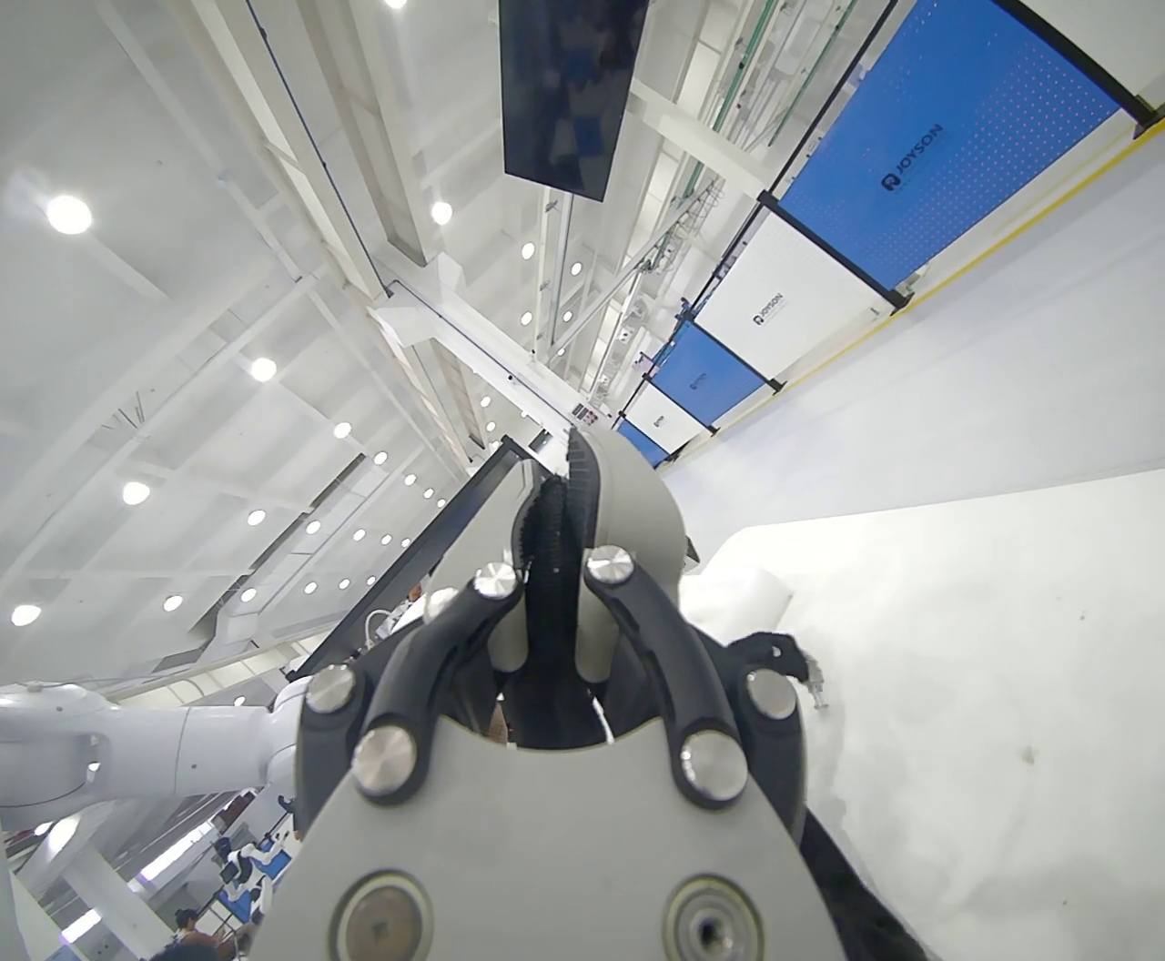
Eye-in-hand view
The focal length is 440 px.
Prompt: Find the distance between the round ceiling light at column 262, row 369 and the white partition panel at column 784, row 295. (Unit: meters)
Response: 4.352 m.

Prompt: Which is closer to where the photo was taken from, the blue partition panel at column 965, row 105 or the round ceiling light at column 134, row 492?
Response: The blue partition panel.

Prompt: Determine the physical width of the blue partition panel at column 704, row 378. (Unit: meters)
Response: 0.764 m.

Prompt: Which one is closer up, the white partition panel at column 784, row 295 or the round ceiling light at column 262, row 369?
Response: The white partition panel.

